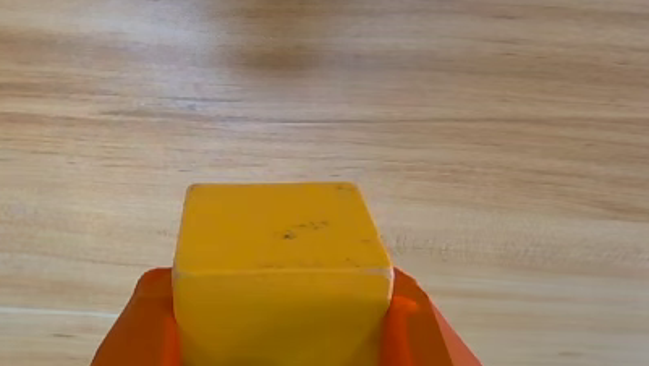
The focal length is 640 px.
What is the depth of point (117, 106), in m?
0.232
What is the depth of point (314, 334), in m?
0.124
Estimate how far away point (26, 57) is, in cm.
22.3
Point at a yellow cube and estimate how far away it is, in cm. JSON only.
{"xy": [282, 271], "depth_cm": 11.7}
